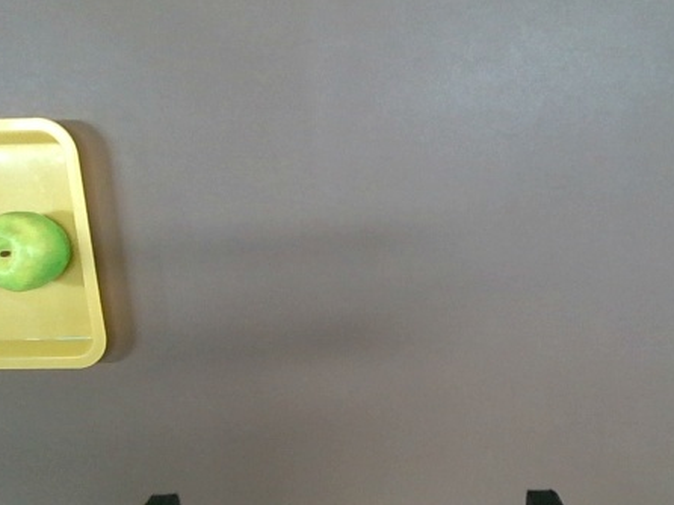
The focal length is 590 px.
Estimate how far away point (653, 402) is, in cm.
63.6
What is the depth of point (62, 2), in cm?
56.9
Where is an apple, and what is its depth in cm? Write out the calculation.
Location: (21, 248)
Edges: (21, 212), (21, 291)
Size in the image = 291 - 212 = 79 px
Real size: about 7.8 cm
Distance = focal length * real size / size in the image = 590 * 7.8 / 79 = 58.3 cm
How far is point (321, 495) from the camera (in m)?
0.689
